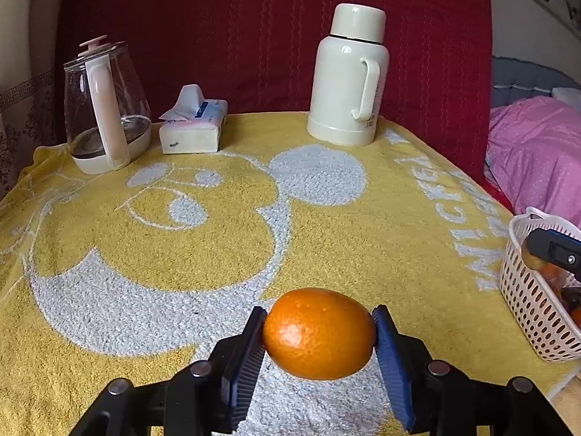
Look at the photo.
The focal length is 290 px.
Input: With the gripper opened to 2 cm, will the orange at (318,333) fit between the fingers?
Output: No
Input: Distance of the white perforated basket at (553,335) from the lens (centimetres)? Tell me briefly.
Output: The z-distance from the camera to the white perforated basket at (553,335) is 17.1 cm.
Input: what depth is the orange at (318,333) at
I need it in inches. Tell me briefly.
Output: The range from the camera to the orange at (318,333) is 3.9 in.
